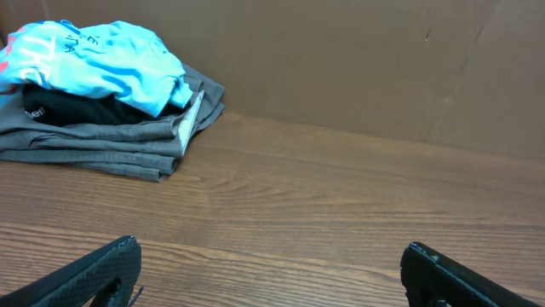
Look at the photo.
The black garment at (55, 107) is to the right of the end effector, true?
A: Yes B: No
B: No
